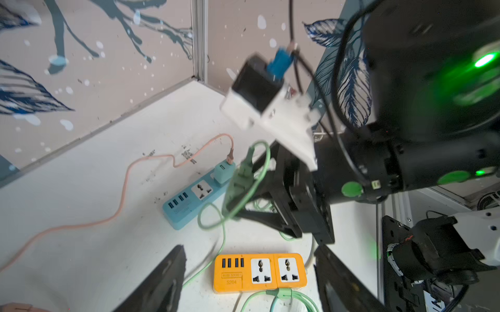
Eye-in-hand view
To be level with the orange plastic power strip seen at column 260, row 272, the gripper must still advance 11.7 centimetres.
The planar move that aligns the end effector with the orange plastic power strip seen at column 260, row 272 is 1.9 centimetres right and 21.6 centimetres down.
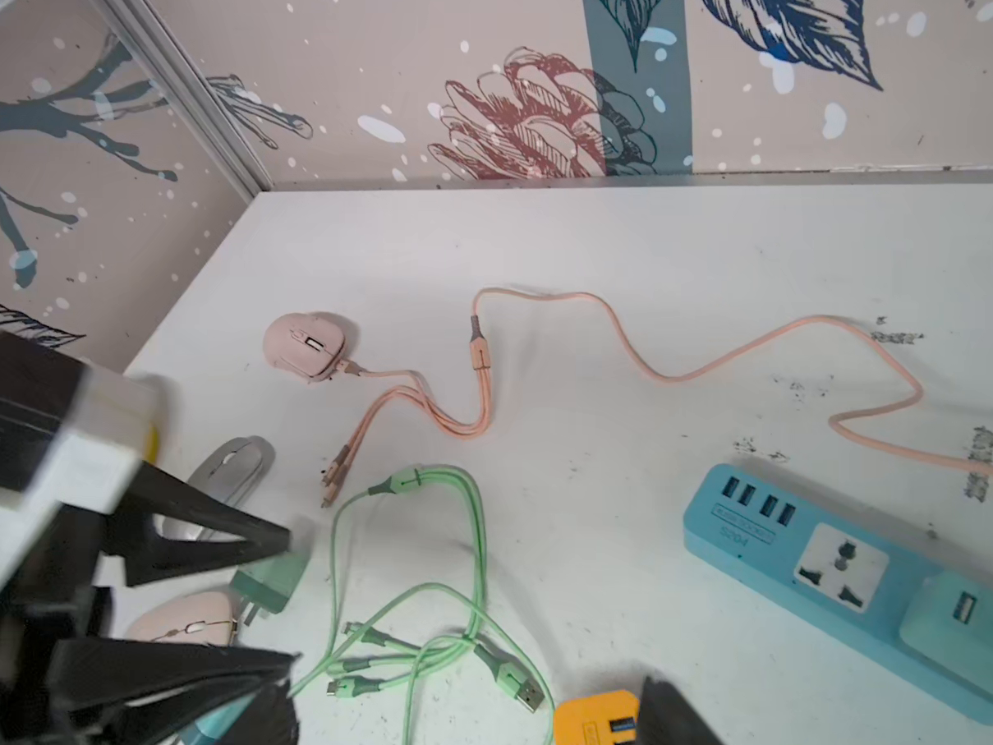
To be level with the blue power strip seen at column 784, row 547, the gripper must still advance 17.5 centimetres.
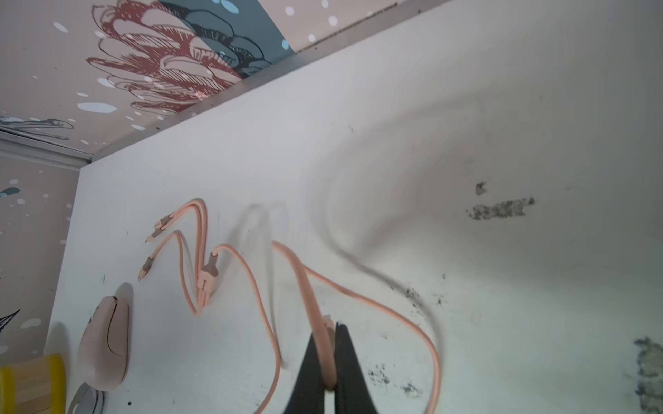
To be level with the pink wireless mouse, the gripper must still advance 12.3 centimetres.
